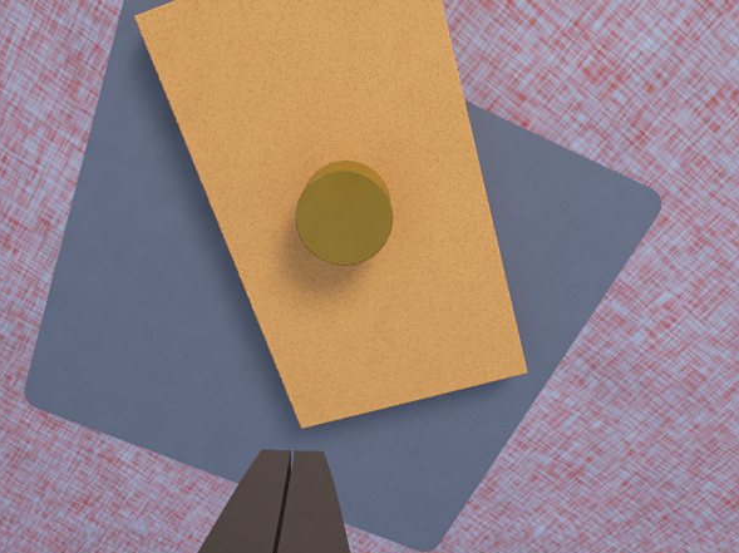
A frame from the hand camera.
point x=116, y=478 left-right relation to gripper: left
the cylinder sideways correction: right 10 millimetres
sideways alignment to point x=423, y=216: right 54 millimetres
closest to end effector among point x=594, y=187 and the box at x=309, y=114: the box
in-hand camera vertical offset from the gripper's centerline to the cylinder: up 21 millimetres
